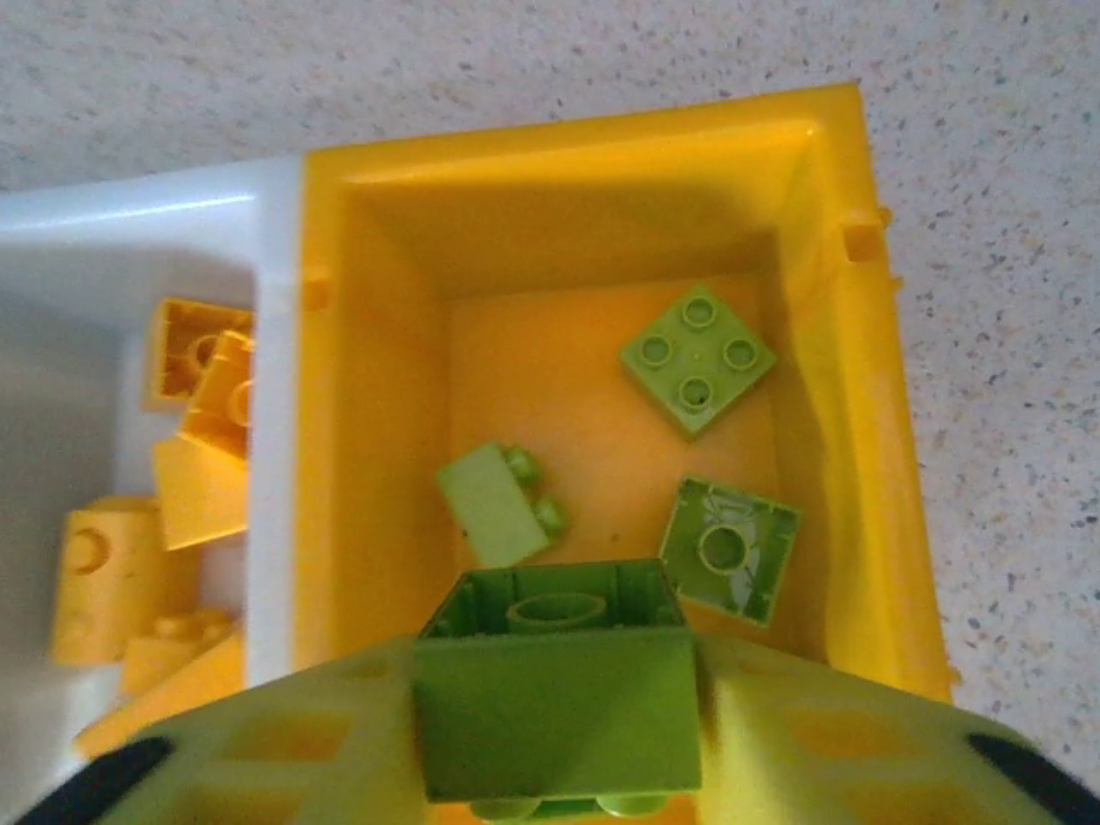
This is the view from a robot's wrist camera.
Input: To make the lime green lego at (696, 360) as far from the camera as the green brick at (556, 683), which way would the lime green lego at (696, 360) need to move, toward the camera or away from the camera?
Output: Toward the camera.
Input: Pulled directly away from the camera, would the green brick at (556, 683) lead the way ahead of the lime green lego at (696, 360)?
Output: No.
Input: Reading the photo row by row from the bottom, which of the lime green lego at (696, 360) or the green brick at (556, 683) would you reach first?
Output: The green brick.
